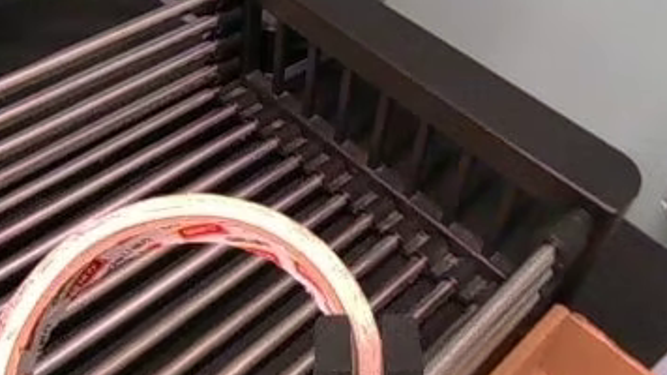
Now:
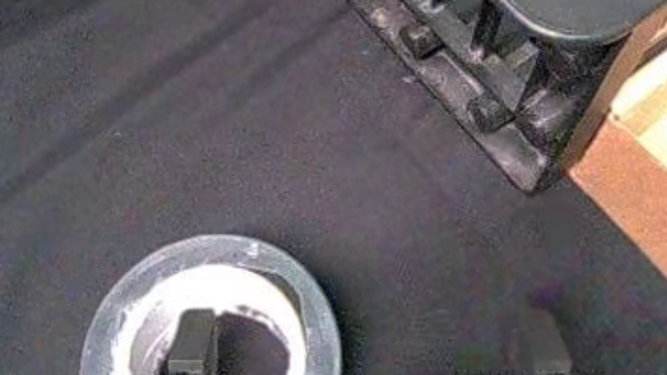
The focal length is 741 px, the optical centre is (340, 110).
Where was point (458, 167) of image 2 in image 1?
out of view
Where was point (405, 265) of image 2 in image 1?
out of view
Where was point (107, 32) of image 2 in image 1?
out of view
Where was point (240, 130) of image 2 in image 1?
out of view
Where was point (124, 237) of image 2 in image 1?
out of view
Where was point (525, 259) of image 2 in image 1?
out of view
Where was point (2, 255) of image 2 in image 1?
out of view
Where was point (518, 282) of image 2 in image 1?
out of view
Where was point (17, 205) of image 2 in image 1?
out of view
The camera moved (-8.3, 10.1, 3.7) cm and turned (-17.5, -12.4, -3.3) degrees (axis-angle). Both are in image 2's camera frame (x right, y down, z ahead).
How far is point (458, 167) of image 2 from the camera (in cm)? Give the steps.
Same point in image 1: out of view, so can't triangulate
Depth ≈ 21.4 cm
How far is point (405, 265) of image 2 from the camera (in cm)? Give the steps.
Same point in image 1: out of view, so can't triangulate
Depth ≈ 20.0 cm
